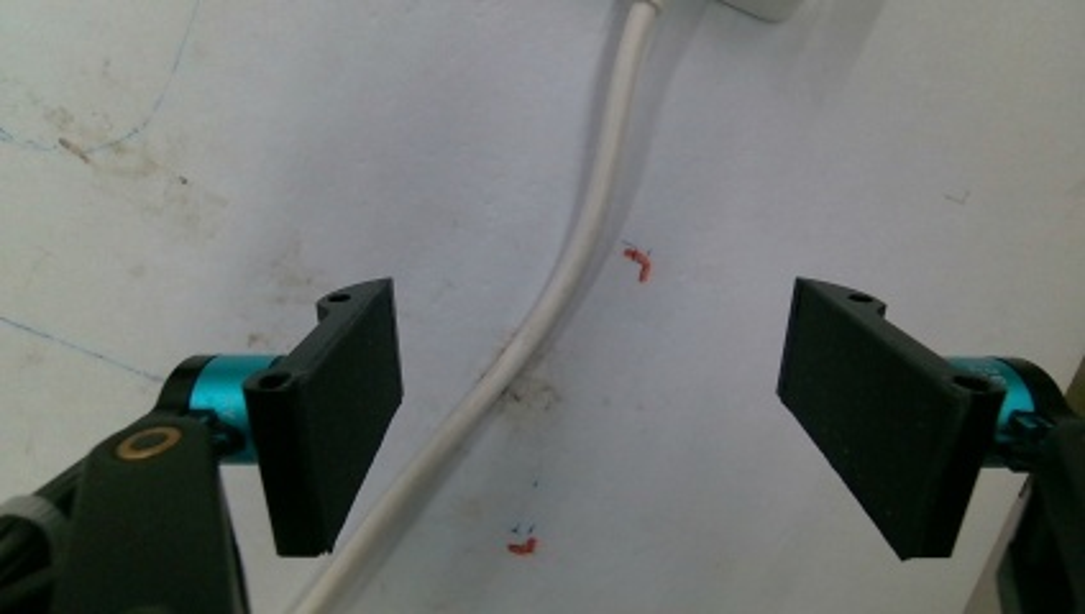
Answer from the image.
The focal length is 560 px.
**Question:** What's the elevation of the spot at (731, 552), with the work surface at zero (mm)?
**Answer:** 0mm

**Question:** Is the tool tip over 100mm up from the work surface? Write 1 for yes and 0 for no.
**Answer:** 0

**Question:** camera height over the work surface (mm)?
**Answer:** 172mm

